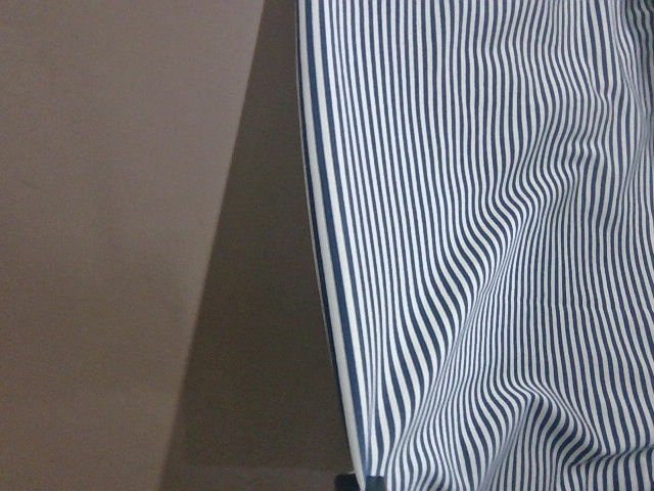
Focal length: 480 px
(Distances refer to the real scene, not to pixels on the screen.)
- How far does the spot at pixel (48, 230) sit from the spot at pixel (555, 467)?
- 25.8 cm or so.
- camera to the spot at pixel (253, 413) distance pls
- The depth is 21.7 cm.
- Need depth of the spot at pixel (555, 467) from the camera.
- The camera is 23.7 cm from the spot at pixel (555, 467).
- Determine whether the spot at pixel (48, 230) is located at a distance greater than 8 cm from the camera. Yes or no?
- Yes.
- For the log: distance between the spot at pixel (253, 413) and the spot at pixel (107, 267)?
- Somewhere around 9.1 cm.
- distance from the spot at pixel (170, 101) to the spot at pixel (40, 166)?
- My estimate is 6.0 cm.
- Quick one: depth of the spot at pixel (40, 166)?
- 19.1 cm or so.
